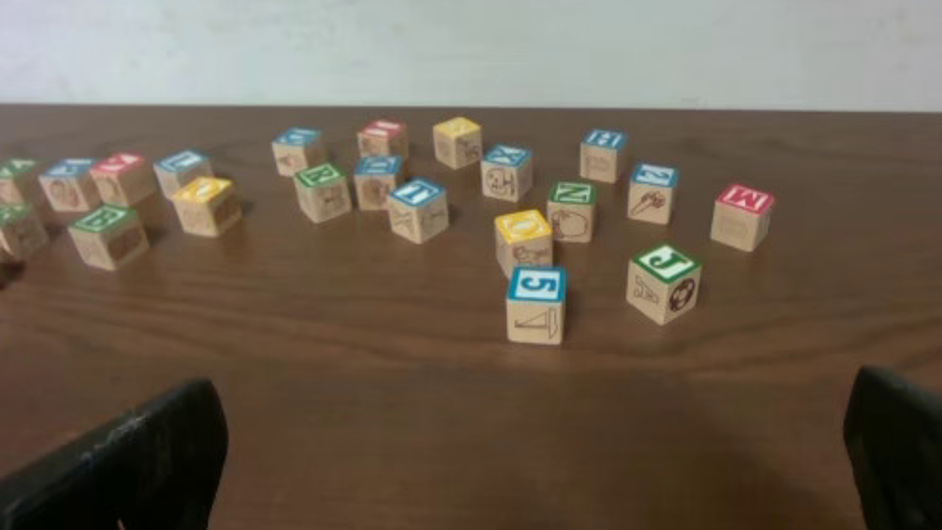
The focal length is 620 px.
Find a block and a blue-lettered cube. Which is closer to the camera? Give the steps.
Block: at (666, 273), depth ~ 34.1 cm
Blue-lettered cube: at (505, 169), depth ~ 45.4 cm
Depths: 34.1 < 45.4
Closer: block
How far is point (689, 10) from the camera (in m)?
0.560
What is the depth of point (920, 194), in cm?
46.5
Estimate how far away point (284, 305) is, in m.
0.370
